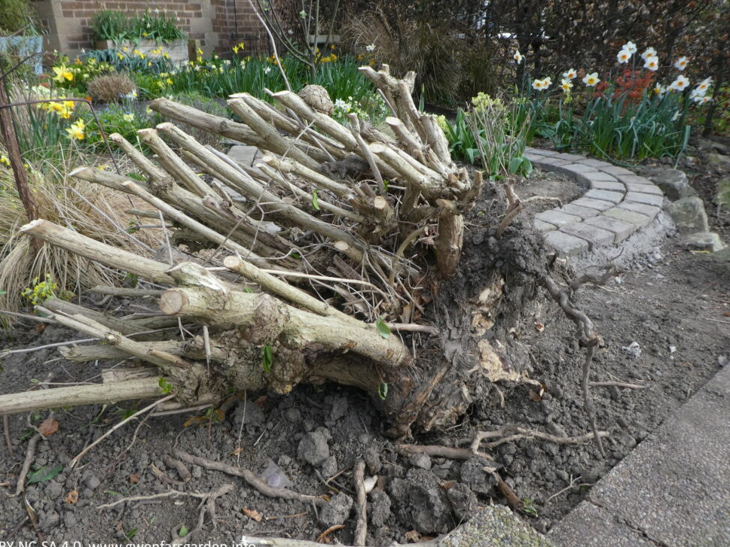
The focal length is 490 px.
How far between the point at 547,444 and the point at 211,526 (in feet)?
3.71

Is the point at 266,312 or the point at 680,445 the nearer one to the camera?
the point at 266,312

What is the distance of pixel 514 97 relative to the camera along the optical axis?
5.73 metres

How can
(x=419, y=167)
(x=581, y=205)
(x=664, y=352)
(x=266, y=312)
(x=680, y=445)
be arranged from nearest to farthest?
(x=266, y=312)
(x=419, y=167)
(x=680, y=445)
(x=664, y=352)
(x=581, y=205)

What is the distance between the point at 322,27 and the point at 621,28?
17.6ft

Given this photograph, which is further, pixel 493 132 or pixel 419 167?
pixel 493 132

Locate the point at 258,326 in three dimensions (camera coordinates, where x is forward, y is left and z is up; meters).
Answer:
(1.17, 0.26, -0.13)

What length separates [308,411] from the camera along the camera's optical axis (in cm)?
180

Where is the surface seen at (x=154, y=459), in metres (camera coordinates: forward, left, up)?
(1.61, 0.70, -0.61)

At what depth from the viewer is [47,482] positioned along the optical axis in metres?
1.53

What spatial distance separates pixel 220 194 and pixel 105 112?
406 cm

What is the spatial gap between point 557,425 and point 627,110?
4.03 meters

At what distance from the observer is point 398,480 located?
1.55 m

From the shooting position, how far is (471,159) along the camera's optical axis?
4057mm

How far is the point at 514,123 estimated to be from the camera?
13.9ft

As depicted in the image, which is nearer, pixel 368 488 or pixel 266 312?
pixel 266 312

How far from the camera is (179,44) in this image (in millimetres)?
9365

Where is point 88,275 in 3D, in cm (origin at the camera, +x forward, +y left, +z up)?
(254, 145, -1)

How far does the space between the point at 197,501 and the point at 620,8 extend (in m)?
6.78

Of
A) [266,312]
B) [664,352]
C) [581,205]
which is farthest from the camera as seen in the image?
[581,205]

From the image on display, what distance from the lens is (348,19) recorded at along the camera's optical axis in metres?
8.51

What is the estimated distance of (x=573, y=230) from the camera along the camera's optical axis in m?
3.24

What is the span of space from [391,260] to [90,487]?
3.88 ft
